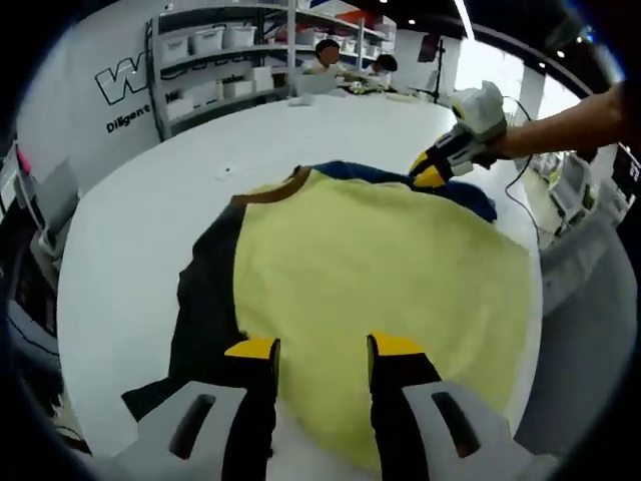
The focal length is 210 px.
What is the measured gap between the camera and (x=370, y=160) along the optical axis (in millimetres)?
406

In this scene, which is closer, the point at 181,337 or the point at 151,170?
the point at 181,337

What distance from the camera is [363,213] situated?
279 mm

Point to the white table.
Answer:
[130,220]

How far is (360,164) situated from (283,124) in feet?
1.27

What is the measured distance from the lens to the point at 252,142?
1.597ft

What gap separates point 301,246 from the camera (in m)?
0.24

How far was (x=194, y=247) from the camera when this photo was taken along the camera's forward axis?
0.714ft

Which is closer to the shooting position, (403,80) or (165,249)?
(165,249)

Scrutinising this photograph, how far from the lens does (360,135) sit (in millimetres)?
519

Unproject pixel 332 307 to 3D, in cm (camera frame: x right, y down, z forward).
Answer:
(0.7, 6.1, 18.7)

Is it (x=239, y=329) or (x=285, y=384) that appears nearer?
(x=285, y=384)

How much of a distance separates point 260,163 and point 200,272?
0.27 meters

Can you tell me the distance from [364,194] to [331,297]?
172mm

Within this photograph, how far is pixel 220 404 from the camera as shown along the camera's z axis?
0.152ft

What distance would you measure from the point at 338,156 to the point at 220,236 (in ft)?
0.95

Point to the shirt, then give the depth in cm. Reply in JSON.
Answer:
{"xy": [371, 261], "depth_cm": 22.5}

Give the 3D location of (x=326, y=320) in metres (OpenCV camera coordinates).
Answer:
(0.001, 0.070, 0.177)

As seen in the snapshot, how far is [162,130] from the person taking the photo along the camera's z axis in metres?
1.59
